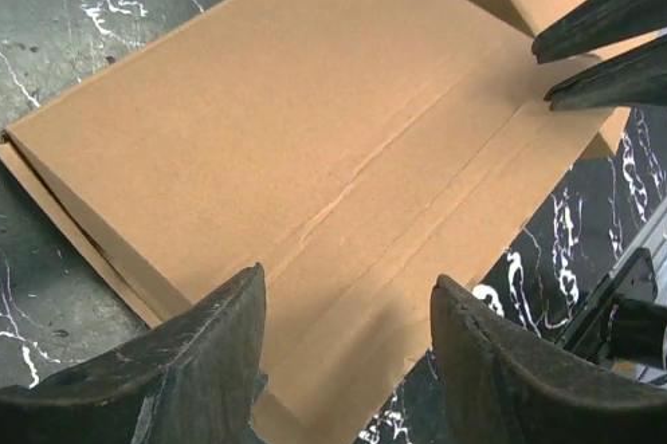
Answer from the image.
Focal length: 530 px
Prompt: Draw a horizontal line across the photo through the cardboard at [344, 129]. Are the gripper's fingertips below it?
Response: Yes.

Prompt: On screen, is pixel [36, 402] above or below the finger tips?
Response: In the picture, pixel [36, 402] is below the finger tips.

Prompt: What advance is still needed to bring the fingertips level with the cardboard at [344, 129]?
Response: I'd say 7.1 centimeters.

